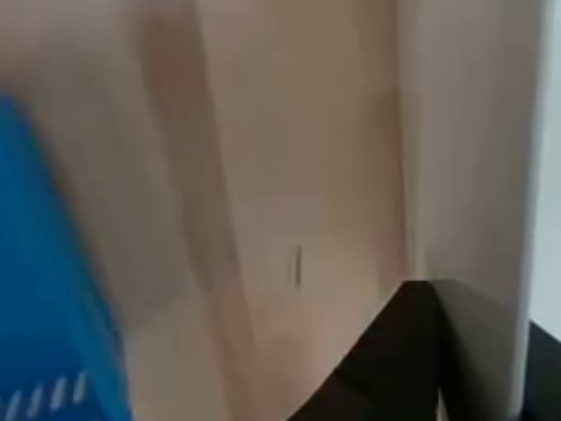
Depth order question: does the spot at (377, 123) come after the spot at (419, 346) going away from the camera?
yes
